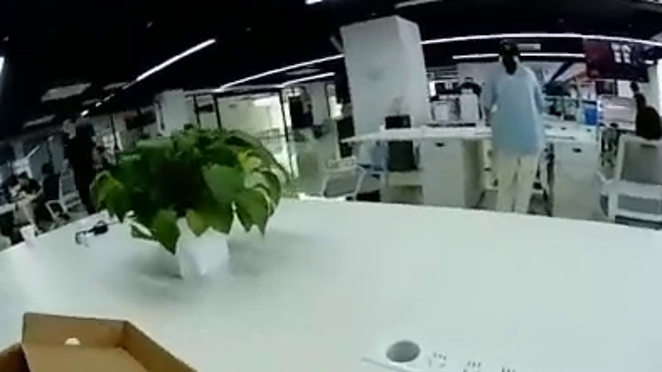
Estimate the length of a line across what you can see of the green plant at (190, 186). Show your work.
Actual size: about 18.4 cm
Edge pixels: (177, 131), (202, 233)
Apparent size = sqrt((202 - 177)^2 + (233 - 131)^2) = 105 px
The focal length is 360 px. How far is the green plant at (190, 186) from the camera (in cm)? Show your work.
Distance from the camera = focal length * actual size / apparent size = 360 * 18.4 / 105 = 63.1 cm
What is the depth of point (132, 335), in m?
0.430
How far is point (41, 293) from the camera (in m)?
0.721
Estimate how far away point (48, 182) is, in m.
4.734
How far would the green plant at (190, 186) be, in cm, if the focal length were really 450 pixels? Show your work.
Distance from the camera = focal length * actual size / apparent size = 450 * 18.4 / 105 = 78.9 cm
